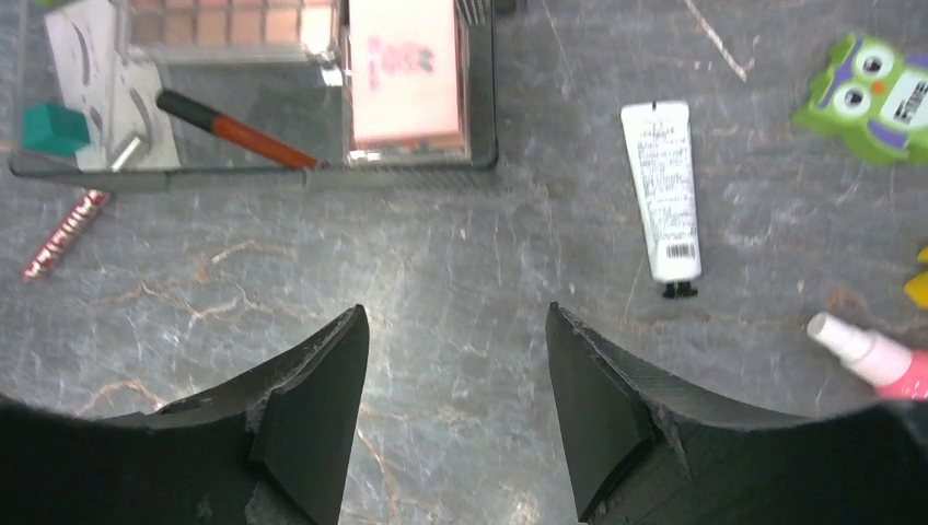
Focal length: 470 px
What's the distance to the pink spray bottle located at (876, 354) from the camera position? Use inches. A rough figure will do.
9in
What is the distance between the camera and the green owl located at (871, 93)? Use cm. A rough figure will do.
24cm
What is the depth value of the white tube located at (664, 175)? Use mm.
261mm
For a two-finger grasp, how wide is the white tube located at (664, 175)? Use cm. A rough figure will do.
3cm
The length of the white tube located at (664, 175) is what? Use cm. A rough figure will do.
12cm
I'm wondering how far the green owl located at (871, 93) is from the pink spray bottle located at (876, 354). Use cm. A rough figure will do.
13cm
